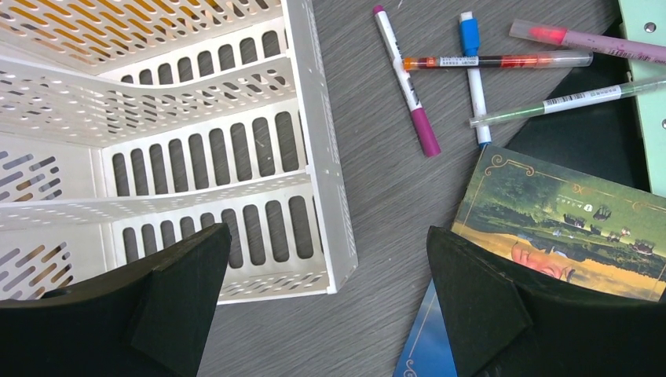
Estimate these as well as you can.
distance pixel (503, 20) and the book located at (565, 221)
1) 6.7 in
2) 27.7 in
3) 13.6 in
1

How far back from the lens is pixel (294, 262)?
1) 12.4 in
2) 26.2 in
1

Please compare the rack located at (157, 118) and the book located at (565, 221) and say which is nearer to the camera.
1) the rack
2) the book
2

What's the depth of pixel (282, 315) in this frame?
1) 12.6 in
2) 7.8 in
3) 33.0 in
4) 20.4 in
1

